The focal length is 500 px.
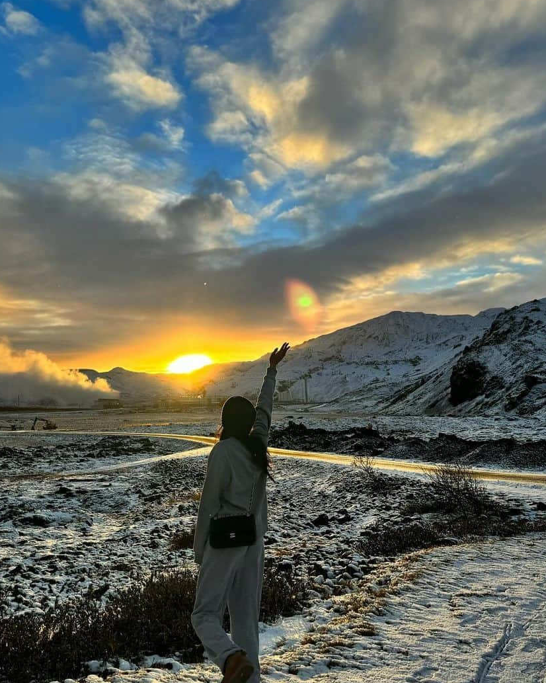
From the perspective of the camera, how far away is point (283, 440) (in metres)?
45.8

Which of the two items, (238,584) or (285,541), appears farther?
(285,541)

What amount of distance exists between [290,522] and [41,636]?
11186mm

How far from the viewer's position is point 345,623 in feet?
23.9

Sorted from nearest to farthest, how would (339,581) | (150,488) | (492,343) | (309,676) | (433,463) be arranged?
(309,676)
(339,581)
(150,488)
(433,463)
(492,343)

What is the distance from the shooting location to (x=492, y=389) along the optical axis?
6657 centimetres

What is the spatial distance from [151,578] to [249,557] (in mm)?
5322

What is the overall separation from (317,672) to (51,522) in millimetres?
13510

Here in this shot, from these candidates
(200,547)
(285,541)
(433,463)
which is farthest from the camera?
(433,463)

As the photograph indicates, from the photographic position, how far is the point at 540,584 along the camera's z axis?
8821 mm

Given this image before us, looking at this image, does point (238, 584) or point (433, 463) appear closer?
point (238, 584)

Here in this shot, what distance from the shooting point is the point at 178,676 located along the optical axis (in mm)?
5535

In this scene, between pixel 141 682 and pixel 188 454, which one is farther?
pixel 188 454

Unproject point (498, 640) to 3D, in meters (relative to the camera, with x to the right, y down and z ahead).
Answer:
(2.94, 3.93, 6.56)

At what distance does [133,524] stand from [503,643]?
12616 millimetres

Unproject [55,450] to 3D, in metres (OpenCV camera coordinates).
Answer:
(-17.72, 8.96, 39.43)

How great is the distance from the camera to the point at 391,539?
513 inches

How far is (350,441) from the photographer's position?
133 feet

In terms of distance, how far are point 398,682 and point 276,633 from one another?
221 cm

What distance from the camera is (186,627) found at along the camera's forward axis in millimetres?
6957

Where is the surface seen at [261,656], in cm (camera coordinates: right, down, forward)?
(-15, 408, 626)

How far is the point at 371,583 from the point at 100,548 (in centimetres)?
752

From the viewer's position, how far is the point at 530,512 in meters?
15.5
